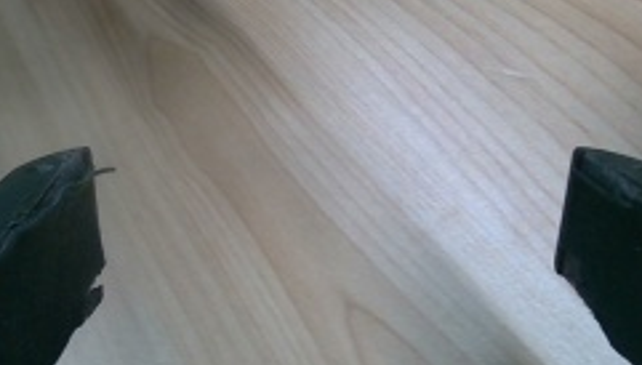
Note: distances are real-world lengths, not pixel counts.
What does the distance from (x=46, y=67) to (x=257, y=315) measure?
13.6 cm

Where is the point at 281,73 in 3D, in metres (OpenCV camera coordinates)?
(-0.014, -0.037, 0.194)

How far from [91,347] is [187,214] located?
0.047m

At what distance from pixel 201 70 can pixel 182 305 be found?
0.084 m

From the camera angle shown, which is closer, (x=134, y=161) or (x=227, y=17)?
(x=134, y=161)

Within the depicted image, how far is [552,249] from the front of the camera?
0.151 meters

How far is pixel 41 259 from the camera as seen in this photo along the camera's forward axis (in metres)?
0.073

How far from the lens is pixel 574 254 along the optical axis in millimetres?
95

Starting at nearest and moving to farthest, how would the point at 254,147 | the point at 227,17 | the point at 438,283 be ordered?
the point at 438,283
the point at 254,147
the point at 227,17

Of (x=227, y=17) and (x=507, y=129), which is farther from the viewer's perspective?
(x=227, y=17)

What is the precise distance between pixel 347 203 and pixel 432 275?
0.102 ft

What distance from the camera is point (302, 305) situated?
15.8cm

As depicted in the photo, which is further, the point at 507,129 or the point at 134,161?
the point at 134,161

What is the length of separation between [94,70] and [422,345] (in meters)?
0.154

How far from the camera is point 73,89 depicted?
21.2 cm

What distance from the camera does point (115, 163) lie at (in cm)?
19.2

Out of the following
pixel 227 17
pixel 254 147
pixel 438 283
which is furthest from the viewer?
pixel 227 17

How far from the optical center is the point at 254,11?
20.9 cm

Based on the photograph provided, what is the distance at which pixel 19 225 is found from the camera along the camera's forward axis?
0.224 feet

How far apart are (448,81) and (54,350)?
13.7 centimetres

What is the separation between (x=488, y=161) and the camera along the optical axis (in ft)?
0.541

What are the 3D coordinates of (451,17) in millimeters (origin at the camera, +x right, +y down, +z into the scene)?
(42, -54, 189)

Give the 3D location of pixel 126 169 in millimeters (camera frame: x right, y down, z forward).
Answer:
(-65, -4, 190)
